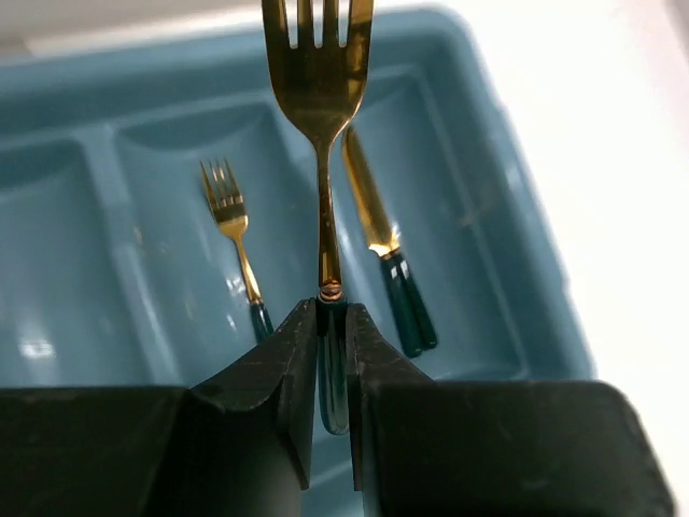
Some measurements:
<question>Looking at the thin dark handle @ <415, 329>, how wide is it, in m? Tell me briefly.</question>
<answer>Measured across, the thin dark handle @ <415, 329> comes to 0.024 m.</answer>
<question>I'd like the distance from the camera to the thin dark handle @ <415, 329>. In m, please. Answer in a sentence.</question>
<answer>In camera coordinates, the thin dark handle @ <415, 329> has a depth of 0.330 m.</answer>
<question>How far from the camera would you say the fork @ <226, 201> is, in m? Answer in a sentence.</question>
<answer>The camera sees the fork @ <226, 201> at a depth of 0.302 m.</answer>
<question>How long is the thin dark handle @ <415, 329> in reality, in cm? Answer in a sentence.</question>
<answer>In the real world, the longest dimension of the thin dark handle @ <415, 329> is about 7.8 cm.</answer>
